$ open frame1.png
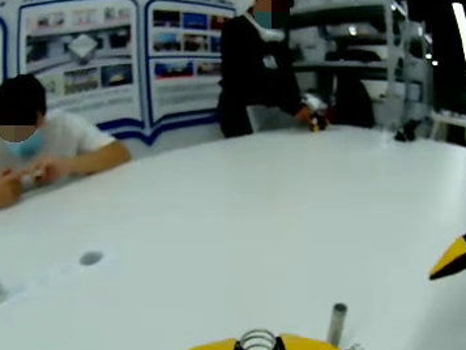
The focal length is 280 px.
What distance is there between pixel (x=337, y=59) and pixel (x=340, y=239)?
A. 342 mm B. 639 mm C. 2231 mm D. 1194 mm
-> C.
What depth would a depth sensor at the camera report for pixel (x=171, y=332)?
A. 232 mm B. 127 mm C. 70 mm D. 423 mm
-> A.
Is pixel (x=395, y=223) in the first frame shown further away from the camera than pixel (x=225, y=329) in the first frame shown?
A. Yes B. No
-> A.
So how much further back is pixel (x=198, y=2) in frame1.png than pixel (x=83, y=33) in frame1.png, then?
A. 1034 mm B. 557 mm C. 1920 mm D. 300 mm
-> B.
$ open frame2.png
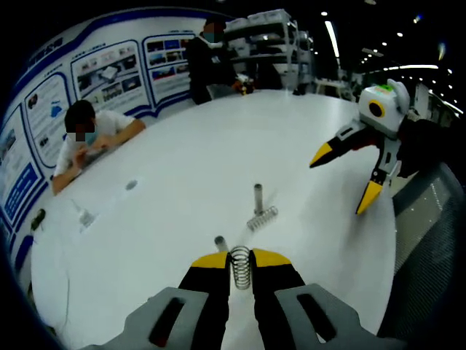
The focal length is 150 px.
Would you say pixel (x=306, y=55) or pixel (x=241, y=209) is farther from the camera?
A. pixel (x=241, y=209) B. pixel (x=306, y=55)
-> B.
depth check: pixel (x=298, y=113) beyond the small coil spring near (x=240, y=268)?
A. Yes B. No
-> A.
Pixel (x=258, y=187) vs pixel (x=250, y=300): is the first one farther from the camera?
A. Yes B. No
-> A.
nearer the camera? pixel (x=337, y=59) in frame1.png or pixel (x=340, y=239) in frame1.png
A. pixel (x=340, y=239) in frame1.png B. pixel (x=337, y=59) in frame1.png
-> A.
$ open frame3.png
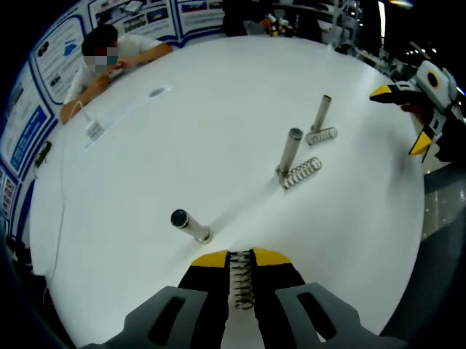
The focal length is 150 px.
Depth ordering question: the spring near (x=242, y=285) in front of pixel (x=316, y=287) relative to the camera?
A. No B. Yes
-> A.
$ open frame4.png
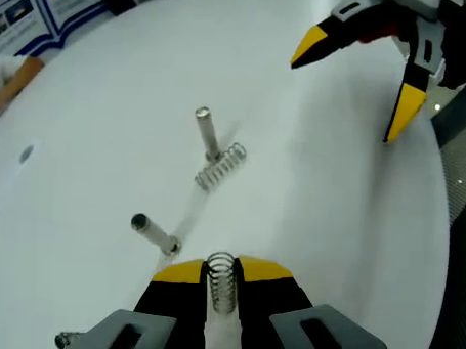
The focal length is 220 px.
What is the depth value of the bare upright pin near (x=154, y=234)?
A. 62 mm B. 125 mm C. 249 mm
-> B.
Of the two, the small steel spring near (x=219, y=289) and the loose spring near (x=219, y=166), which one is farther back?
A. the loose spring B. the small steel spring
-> A.
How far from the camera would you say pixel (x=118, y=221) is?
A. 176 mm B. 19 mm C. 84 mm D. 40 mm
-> A.
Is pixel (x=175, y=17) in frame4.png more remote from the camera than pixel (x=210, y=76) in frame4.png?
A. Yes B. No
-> A.
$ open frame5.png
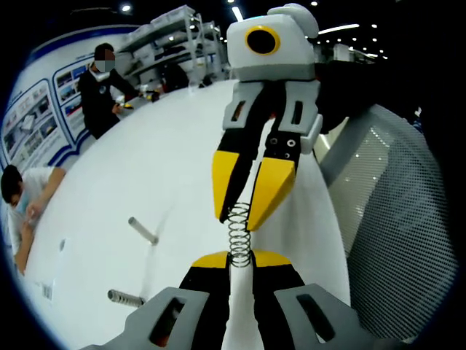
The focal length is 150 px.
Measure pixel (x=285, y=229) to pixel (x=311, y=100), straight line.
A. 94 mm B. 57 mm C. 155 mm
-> C.
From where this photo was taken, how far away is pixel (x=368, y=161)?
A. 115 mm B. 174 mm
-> B.
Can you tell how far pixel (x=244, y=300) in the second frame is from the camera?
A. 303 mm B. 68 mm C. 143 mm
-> C.
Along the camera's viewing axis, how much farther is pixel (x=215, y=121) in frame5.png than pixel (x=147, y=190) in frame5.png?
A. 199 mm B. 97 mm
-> A.
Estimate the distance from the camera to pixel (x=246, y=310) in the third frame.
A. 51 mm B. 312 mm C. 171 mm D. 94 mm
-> D.
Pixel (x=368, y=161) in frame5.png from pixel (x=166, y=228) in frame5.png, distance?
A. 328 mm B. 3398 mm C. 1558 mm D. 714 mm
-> A.
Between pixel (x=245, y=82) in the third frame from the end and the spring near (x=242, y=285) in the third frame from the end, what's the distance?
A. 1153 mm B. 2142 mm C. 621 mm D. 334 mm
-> D.
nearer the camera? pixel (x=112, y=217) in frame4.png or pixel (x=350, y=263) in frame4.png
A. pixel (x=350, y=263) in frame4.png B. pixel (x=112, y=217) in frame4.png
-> A.
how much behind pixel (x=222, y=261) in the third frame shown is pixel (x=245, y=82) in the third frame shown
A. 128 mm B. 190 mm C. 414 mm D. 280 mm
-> B.
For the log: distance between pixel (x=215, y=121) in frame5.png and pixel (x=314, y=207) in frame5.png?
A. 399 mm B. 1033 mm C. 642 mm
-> A.
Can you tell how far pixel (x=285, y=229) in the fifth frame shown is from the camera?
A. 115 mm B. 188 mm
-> B.
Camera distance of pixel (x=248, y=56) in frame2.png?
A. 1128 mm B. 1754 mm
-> B.
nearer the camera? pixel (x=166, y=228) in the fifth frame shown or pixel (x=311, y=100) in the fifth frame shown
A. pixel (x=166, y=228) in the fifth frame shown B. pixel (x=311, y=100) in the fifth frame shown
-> B.
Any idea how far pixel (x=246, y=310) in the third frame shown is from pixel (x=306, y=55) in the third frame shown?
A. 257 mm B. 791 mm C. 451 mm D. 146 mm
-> B.
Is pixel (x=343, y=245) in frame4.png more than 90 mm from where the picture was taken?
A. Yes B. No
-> A.
